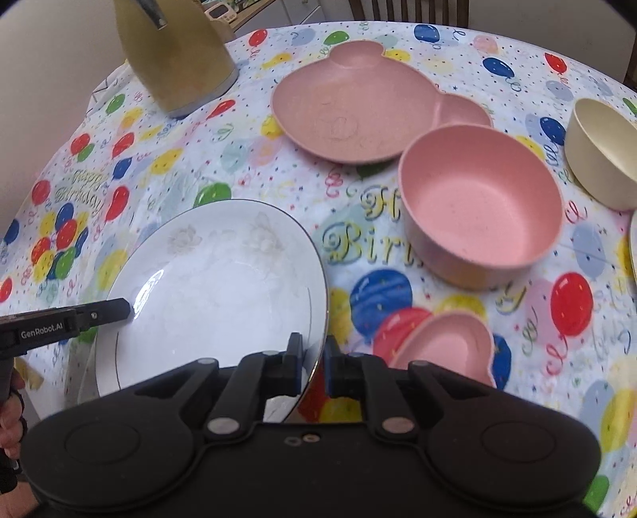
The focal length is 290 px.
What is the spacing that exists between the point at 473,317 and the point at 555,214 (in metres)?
0.087

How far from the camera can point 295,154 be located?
0.274 metres

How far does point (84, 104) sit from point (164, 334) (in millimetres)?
651

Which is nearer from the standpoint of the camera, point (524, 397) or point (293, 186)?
point (524, 397)

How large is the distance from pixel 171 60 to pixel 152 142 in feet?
0.414

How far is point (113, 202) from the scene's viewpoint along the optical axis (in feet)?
1.062

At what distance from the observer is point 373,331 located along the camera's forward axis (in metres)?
0.193

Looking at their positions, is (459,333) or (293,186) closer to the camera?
(459,333)

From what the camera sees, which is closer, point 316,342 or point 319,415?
point 316,342

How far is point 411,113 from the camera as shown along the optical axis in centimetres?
25.2

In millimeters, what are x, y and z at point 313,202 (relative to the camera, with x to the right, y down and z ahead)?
(1, -58, 245)

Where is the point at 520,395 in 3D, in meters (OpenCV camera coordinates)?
(0.138, 0.082, 0.147)

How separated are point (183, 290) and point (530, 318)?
248mm

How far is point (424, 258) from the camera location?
0.590ft

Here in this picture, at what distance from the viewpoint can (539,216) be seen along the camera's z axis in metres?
0.159

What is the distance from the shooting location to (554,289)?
0.165m

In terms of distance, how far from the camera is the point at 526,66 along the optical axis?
257mm
